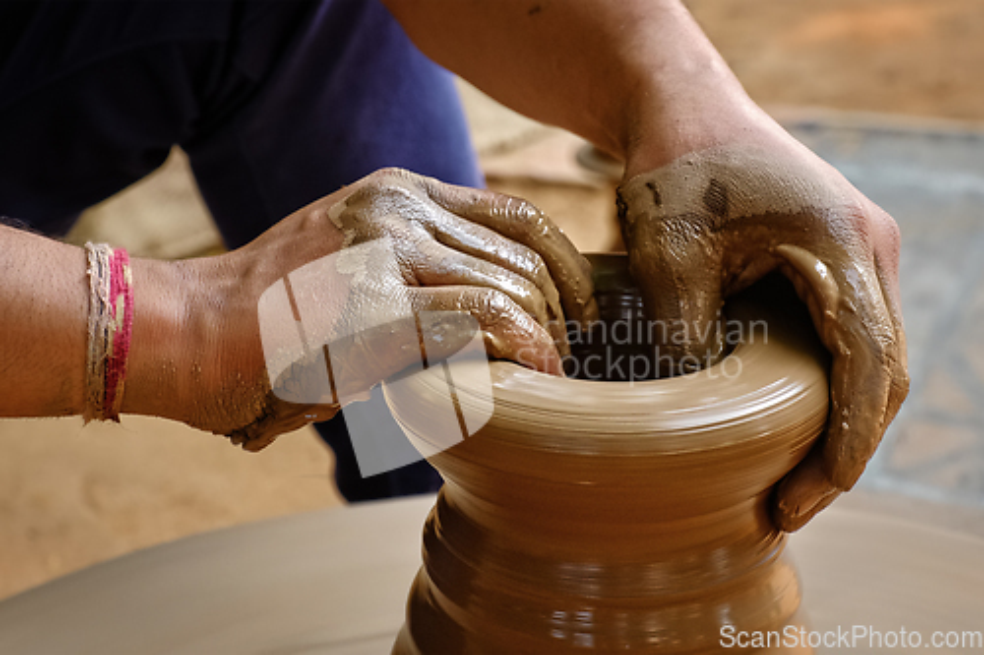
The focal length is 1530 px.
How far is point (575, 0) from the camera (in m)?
0.71
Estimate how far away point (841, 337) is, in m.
0.57
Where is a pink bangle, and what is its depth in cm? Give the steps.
Location: (107, 331)
Opposite edges: (105, 419), (111, 248)
Apparent size = sqrt((111 - 105)^2 + (419 - 248)^2) = 171 px
True size ≈ 6.5 cm
Depth = focal length * true size / apparent size = 1530 * 6.5 / 171 = 58.2 cm
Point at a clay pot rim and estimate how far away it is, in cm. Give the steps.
Location: (652, 404)
Opposite edges: (396, 416), (825, 388)
Apparent size = sqrt((825 - 396)^2 + (416 - 388)^2) = 430 px
True size ≈ 14.7 cm
Depth = focal length * true size / apparent size = 1530 * 14.7 / 430 = 52.3 cm
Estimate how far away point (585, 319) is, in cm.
61.5
